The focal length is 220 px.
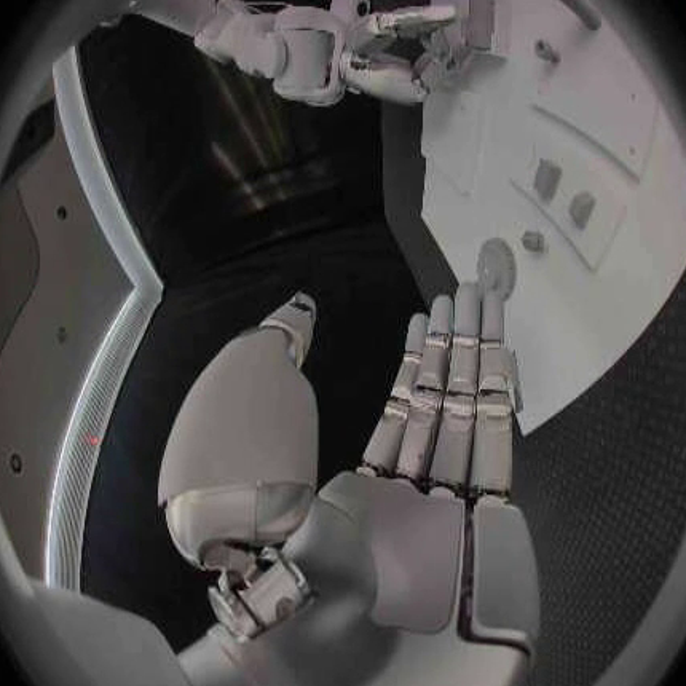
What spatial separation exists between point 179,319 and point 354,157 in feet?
4.55

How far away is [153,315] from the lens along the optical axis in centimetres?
132.3

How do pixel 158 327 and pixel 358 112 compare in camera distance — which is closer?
pixel 358 112

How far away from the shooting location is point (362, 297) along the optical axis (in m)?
1.10

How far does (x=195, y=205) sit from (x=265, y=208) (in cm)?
47.3

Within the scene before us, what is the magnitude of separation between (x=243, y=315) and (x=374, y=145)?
3.444 feet

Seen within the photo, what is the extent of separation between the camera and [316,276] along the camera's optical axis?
1218mm

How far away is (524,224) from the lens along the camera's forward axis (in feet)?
0.53

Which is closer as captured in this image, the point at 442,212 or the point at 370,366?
the point at 442,212

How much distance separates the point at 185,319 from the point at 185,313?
5.8cm

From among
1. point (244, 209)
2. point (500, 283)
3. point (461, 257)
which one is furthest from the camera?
point (244, 209)

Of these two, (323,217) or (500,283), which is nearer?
(500,283)

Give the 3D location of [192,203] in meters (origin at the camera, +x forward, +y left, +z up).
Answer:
(1.087, 0.964, 0.719)

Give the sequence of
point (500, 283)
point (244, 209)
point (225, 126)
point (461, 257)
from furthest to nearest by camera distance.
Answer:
1. point (244, 209)
2. point (225, 126)
3. point (461, 257)
4. point (500, 283)

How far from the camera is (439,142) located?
10.95 inches

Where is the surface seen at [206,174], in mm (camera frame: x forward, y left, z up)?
(987, 803, 795)

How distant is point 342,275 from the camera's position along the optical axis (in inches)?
47.11

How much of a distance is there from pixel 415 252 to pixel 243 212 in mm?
1195

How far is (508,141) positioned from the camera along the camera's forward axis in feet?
0.49

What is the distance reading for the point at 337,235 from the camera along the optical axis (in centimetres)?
139.3

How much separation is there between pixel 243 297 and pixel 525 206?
1334mm

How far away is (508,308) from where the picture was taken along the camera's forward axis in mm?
210

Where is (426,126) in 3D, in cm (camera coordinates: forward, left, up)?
(29.6, -14.6, 30.9)
